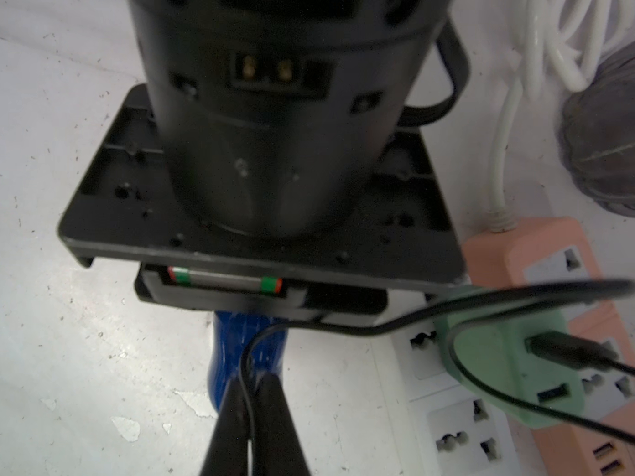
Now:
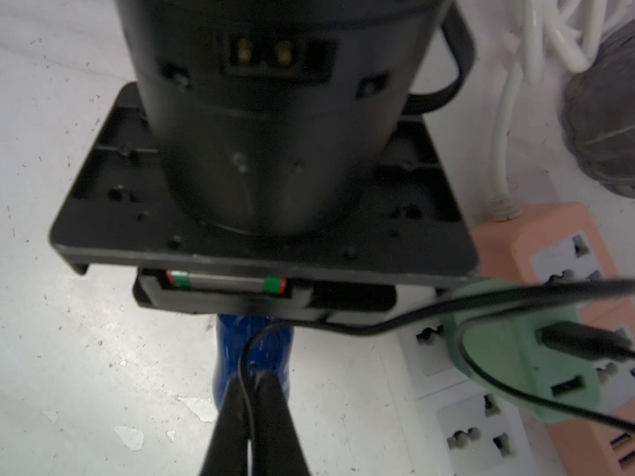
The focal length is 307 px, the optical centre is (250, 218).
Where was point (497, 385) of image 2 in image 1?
[486, 389]
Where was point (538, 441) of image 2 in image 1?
[524, 448]
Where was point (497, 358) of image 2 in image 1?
[488, 364]
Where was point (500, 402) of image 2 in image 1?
[488, 408]
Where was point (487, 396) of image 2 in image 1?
[477, 402]
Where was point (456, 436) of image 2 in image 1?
[445, 439]
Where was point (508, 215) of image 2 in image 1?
[504, 227]
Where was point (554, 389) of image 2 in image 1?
[541, 396]
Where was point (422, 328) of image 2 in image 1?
[416, 333]
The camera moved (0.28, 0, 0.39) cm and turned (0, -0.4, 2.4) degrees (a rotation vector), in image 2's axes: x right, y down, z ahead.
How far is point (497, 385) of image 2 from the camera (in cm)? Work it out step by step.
Match in image 1: (486, 389)
Lens distortion: small, but non-square pixels can throw off triangulation
Estimated depth: about 12.2 cm
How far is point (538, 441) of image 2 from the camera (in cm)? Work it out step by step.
Match in image 1: (524, 448)
Lens distortion: small, but non-square pixels can throw off triangulation
Estimated depth: about 18.6 cm
